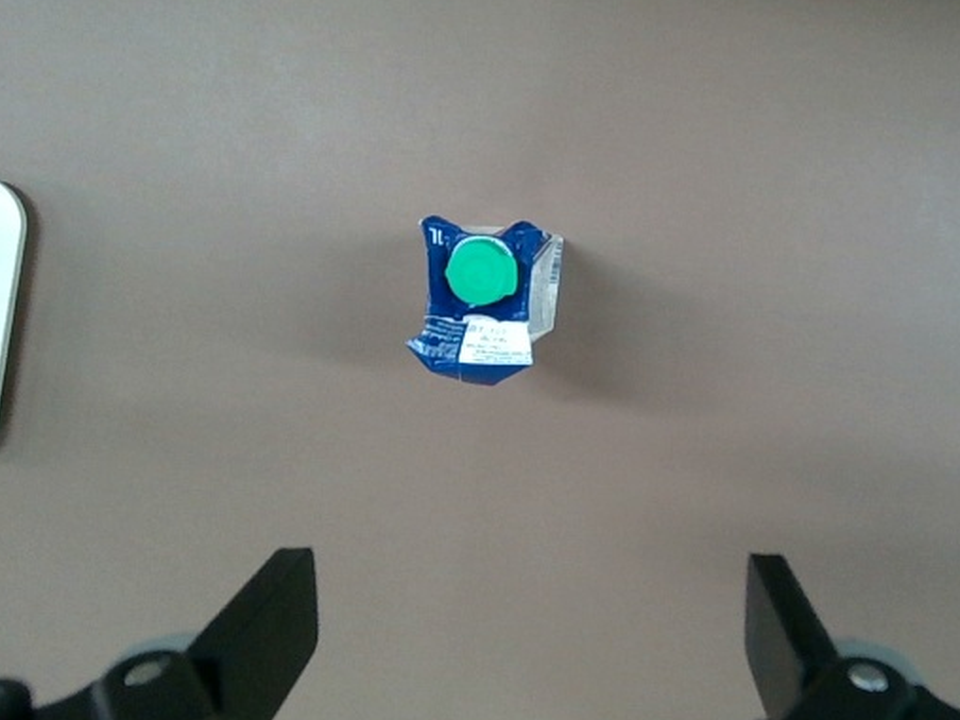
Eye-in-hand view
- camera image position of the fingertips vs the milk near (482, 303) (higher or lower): Lower.
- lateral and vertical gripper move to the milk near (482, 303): Left 37 mm, up 39 mm.
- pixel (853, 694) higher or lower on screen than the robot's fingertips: Lower.
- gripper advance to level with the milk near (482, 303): 190 mm.
